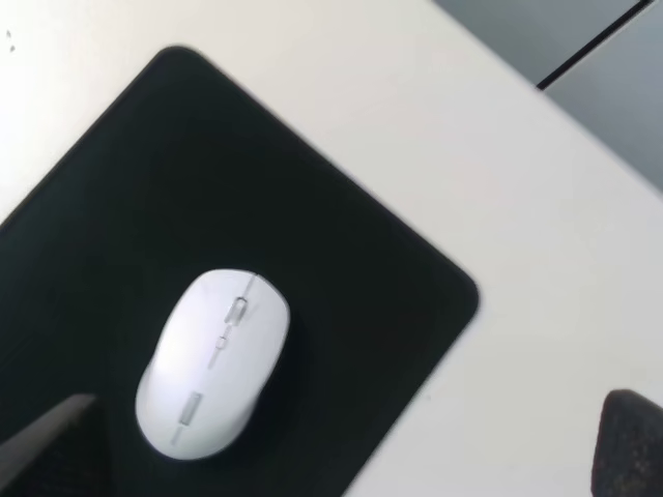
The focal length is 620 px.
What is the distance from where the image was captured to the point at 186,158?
361 millimetres

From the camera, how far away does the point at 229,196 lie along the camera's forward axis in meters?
0.362

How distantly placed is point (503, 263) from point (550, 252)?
31 millimetres

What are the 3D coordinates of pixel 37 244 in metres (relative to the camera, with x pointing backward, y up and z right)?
(-0.345, 0.004, -0.159)

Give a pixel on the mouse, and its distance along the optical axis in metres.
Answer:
[212, 362], 0.311 metres

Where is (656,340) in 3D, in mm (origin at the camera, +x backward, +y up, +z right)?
(-396, -55, 205)

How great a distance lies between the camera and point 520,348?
38.2 cm

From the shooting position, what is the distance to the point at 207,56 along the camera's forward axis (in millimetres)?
370

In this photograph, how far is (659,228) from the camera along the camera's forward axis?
403 mm

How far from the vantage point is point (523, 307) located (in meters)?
0.384

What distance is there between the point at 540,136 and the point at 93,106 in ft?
0.884

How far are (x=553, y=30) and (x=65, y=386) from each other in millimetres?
442

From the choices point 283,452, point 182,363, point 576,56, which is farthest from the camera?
point 576,56

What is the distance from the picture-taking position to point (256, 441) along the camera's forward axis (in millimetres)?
351

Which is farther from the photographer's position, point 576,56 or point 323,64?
point 576,56

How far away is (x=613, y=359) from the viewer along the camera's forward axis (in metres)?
0.390

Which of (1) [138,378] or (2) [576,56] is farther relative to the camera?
(2) [576,56]

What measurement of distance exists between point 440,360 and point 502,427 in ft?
0.179
